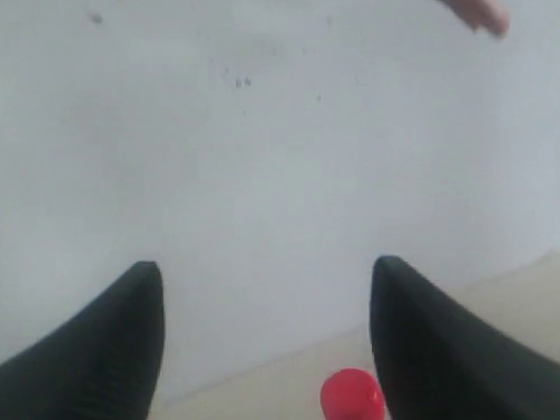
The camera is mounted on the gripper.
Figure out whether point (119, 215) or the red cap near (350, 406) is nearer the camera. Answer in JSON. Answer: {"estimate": "red cap near (350, 406)"}
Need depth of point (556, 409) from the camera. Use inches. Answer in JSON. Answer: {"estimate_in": 2.8}
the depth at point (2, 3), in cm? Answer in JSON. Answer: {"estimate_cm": 45.3}
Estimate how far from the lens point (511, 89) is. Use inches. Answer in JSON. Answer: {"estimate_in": 23.5}
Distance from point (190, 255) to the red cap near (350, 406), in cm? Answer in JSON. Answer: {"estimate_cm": 32.2}
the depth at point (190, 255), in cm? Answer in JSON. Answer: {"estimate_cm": 59.8}
